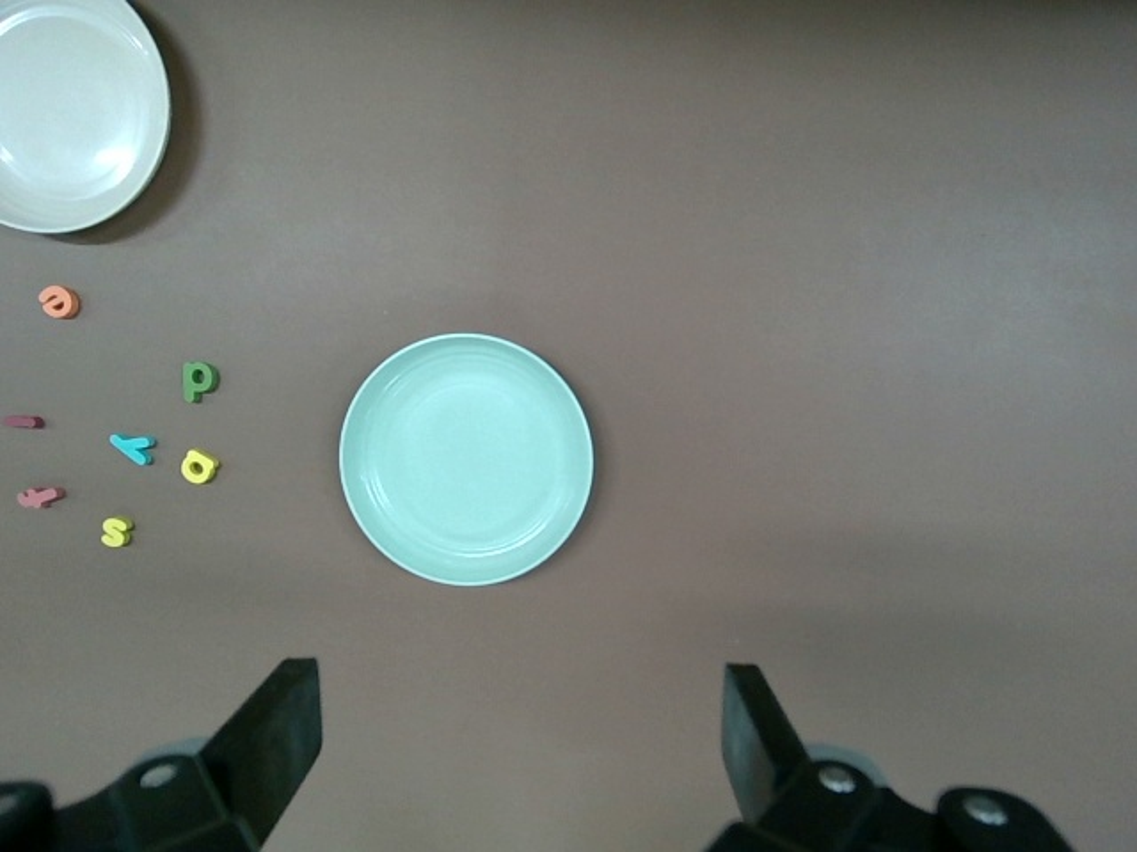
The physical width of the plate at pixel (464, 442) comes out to 0.198 m.
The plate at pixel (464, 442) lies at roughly 0.555 m from the camera.
